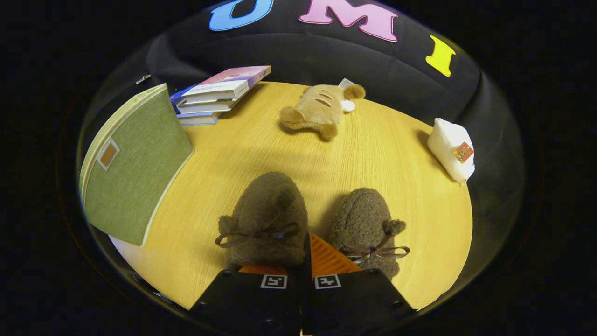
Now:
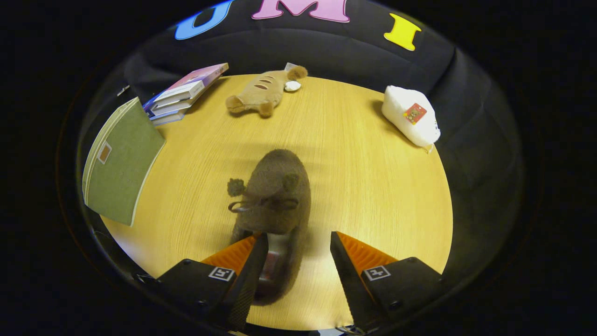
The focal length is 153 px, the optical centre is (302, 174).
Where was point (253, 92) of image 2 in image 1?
[315, 108]
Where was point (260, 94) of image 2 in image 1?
[323, 111]
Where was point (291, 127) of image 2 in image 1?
[355, 156]
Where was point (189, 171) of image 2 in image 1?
[231, 194]
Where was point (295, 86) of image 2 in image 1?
[350, 106]
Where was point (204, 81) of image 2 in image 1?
[248, 82]
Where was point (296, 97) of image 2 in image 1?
[351, 120]
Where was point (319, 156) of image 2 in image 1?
[385, 191]
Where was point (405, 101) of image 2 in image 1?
[454, 139]
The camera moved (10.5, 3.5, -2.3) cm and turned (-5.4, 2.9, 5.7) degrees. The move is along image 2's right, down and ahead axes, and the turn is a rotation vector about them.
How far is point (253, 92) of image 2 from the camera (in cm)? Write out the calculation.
Match in image 1: (315, 108)
Lens distortion: too large to triangulate
Depth ≈ 27.8 cm
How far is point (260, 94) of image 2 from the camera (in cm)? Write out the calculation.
Match in image 1: (323, 111)
Lens distortion: too large to triangulate
Depth ≈ 28.1 cm
